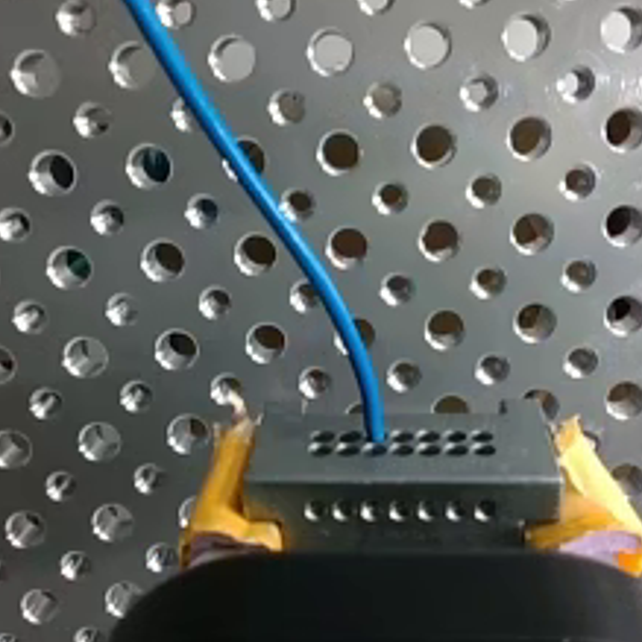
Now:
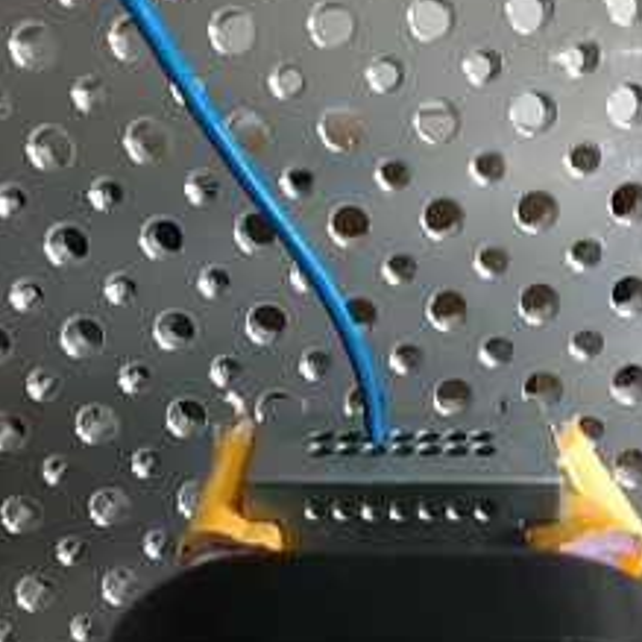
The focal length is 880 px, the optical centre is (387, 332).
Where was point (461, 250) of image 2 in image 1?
[458, 271]
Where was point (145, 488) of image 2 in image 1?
[147, 503]
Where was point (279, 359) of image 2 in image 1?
[280, 377]
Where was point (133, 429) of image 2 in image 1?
[135, 446]
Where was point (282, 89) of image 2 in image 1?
[282, 115]
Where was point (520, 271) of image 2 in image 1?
[516, 291]
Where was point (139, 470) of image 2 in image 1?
[141, 486]
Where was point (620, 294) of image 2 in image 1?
[614, 313]
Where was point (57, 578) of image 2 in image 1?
[60, 591]
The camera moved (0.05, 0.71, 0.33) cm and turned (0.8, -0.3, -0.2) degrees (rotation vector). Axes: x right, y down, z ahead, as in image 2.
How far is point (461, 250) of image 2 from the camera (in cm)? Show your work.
Match in image 1: (458, 271)
Lens distortion: small
Without the rotation = (458, 271) rotated by (-0.8, 0.3, 0.2) degrees = (463, 284)
Parallax in y = 284 - 250 = 34 px
Pixels from centre = 284 - 332 = -48 px
Depth = (focal length * move down - pixels from centre * move ahead) / parallax = (880 * 0.71 - (-48) * 0.33) / 34 = (624.8 - (-15.84)) / 34 = 640.64 / 34 = 18.8 cm
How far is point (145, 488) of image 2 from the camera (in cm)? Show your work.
Match in image 1: (147, 503)
Lens distortion: small
Without the rotation = (147, 503) rotated by (-0.8, 0.3, 0.2) degrees = (151, 515)
Parallax in y = 515 - 488 = 27 px
Pixels from centre = 515 - 332 = 183 px
Depth = (focal length * move down - pixels from centre * move ahead) / parallax = (880 * 0.71 - 183 * 0.33) / 27 = (624.8 - 60.39) / 27 = 564.41 / 27 = 20.9 cm
